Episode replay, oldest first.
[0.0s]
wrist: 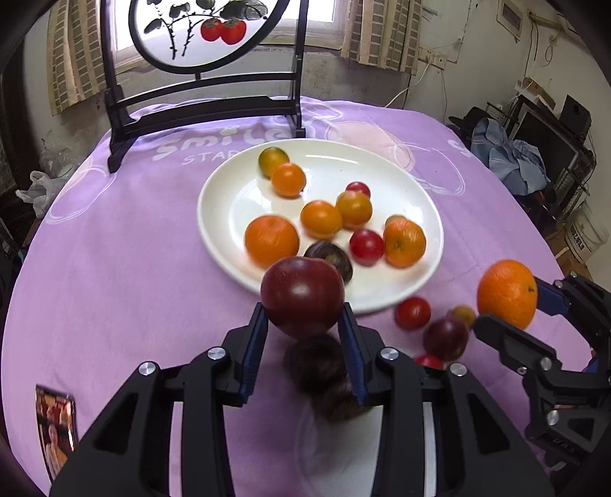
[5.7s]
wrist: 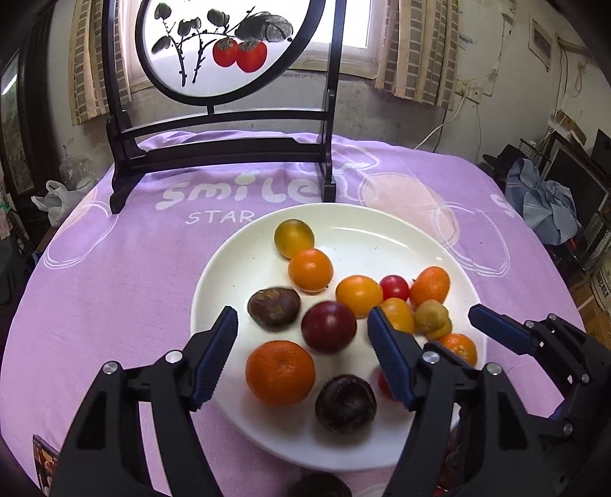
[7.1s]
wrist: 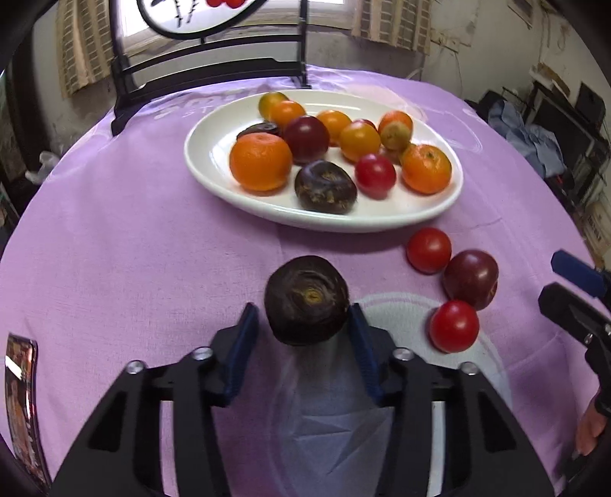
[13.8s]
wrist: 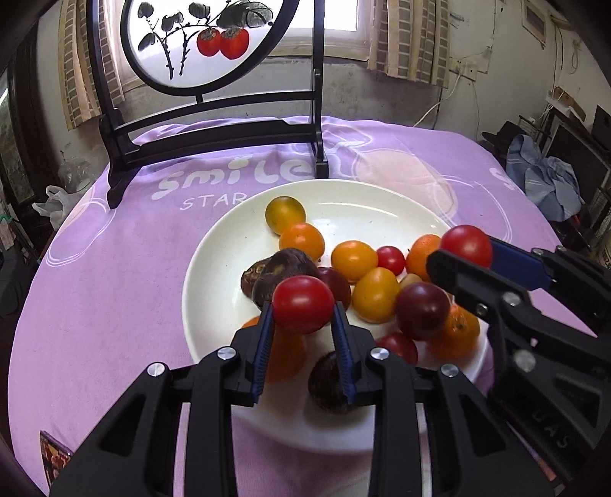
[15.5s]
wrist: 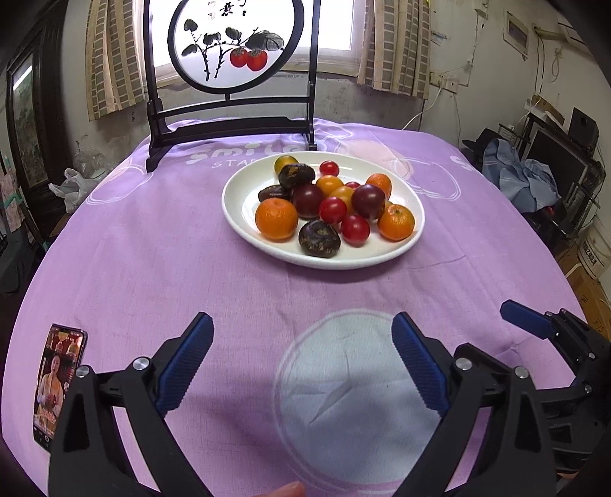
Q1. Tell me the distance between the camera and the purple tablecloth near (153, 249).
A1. 24.4 centimeters

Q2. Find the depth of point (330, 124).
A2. 54.4 centimeters

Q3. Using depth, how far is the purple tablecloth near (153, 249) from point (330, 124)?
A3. 51.1 centimeters

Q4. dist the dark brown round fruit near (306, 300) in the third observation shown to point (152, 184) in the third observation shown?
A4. 18.4 centimeters

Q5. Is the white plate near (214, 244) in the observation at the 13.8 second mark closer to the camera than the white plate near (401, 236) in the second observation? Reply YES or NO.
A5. YES

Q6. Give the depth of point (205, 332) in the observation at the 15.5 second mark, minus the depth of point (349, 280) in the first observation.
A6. -8.4 centimeters

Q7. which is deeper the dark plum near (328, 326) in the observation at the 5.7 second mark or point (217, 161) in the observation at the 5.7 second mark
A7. point (217, 161) in the observation at the 5.7 second mark

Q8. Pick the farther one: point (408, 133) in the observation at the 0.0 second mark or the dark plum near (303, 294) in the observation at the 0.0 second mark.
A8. point (408, 133) in the observation at the 0.0 second mark

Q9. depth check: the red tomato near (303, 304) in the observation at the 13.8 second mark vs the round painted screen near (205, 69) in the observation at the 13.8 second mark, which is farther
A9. the round painted screen

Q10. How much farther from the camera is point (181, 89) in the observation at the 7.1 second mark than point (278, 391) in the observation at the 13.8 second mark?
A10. 17.4 centimeters

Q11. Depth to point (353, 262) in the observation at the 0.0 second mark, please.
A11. 21.2 centimeters

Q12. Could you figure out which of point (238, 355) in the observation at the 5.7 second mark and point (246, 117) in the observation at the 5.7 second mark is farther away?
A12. point (246, 117) in the observation at the 5.7 second mark

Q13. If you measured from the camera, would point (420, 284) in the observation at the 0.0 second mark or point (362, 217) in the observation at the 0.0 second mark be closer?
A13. point (420, 284) in the observation at the 0.0 second mark

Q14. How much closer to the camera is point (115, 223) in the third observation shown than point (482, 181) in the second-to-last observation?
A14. 15.6 centimeters

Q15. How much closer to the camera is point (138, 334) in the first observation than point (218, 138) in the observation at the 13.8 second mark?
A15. 16.1 centimeters

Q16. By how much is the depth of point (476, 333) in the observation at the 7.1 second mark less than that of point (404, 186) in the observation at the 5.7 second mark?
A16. 24.2 centimeters

